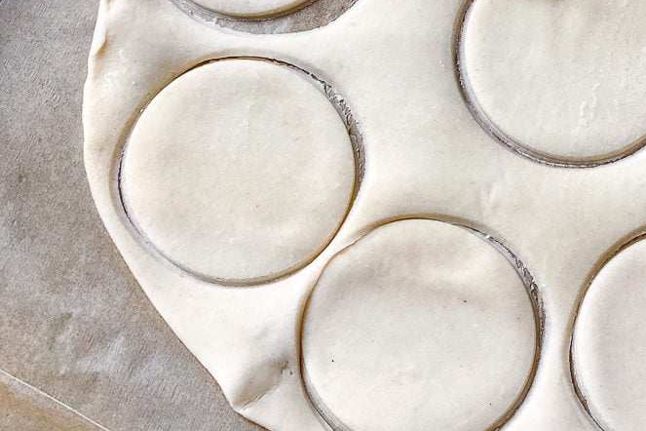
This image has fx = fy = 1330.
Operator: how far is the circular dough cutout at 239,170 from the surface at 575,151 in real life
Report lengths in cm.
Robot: 11.3 cm
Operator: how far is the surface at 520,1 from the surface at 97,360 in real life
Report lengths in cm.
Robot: 18.8 cm
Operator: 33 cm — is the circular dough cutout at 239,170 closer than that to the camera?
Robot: No
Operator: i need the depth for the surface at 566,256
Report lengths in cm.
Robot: 44.4 cm
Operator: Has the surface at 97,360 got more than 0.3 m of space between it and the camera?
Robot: Yes
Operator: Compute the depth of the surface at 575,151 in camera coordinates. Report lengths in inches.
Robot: 17.7 in
